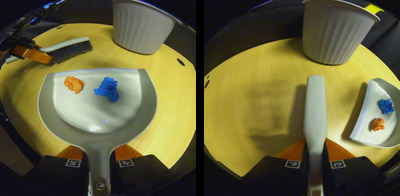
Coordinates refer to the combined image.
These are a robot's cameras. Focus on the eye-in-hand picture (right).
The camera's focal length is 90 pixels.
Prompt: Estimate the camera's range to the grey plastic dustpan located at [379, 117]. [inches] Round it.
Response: Around 6 inches.

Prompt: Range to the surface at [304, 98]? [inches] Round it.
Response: It's 8 inches away.

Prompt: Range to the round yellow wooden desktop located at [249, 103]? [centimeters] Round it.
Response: About 19 centimeters from the camera.

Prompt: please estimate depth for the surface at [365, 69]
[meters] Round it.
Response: That's 0.24 meters.

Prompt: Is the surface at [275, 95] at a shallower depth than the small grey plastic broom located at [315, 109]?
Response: no

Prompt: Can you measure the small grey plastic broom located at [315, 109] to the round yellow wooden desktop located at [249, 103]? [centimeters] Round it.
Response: I get 17 centimeters.

